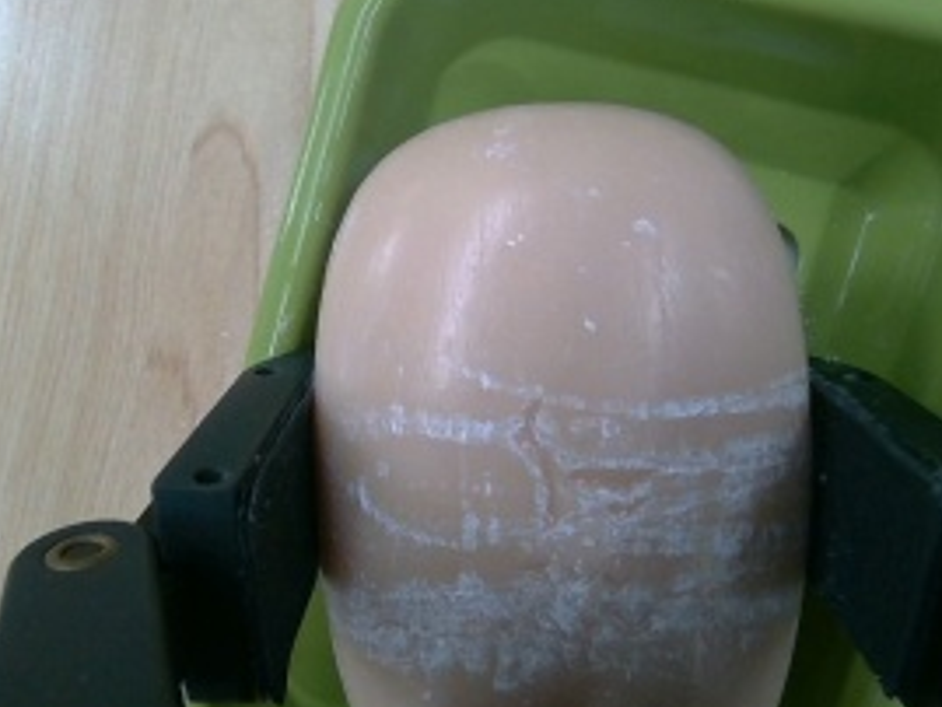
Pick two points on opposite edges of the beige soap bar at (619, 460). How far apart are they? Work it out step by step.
Actual size ≈ 4.8 cm
Edges: (323, 460), (803, 460)
Apparent size = 803 - 323 = 480 px
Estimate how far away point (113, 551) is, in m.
0.07
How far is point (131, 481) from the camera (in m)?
0.14
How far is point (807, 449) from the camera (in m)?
0.08
